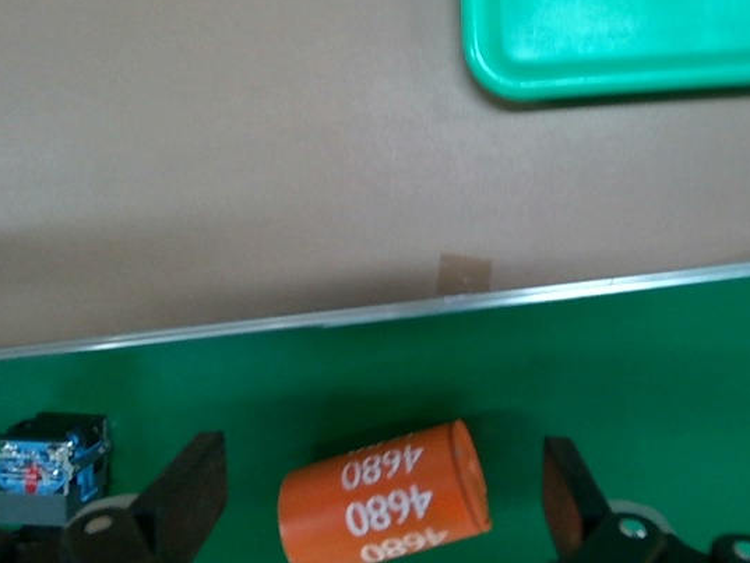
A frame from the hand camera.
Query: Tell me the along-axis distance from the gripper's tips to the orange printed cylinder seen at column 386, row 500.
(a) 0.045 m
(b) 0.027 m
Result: b
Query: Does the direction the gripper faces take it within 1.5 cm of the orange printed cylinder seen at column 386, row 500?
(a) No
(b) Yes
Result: a
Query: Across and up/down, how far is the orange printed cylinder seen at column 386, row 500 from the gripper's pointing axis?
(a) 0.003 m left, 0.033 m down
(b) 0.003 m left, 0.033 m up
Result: a
